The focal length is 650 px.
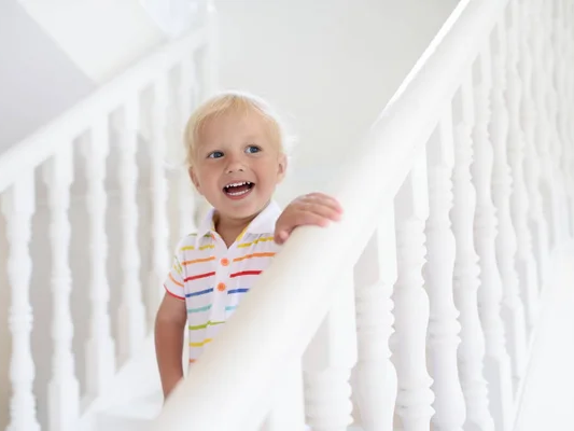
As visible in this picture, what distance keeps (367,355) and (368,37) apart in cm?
193

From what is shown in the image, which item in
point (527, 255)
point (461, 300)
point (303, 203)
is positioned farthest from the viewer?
point (527, 255)

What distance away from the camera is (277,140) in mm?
1236

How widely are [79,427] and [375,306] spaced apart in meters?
1.23

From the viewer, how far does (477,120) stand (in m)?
1.21

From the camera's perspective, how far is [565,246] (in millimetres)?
1580

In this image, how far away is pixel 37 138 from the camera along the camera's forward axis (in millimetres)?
1688

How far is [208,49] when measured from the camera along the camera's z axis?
7.73ft

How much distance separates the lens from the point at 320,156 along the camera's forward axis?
2.51 m

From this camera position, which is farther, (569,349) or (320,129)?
(320,129)

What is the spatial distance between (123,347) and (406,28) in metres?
1.53

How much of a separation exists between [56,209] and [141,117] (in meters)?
0.53

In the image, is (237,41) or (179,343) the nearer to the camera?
(179,343)

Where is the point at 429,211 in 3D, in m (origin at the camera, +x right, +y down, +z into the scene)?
(0.22, -0.01, 0.98)

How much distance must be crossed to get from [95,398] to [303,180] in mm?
1116

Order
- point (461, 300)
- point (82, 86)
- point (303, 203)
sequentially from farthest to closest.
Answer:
point (82, 86)
point (461, 300)
point (303, 203)

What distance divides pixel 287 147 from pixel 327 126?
4.10 feet

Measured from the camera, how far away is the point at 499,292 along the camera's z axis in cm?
117

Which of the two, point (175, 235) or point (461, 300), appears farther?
point (175, 235)

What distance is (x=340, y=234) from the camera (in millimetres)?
669

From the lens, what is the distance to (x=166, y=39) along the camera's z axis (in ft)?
7.36

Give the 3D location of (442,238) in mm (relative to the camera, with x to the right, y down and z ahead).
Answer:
(238, 36, 988)

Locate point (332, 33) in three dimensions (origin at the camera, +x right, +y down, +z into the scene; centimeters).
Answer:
(18, -71, 253)
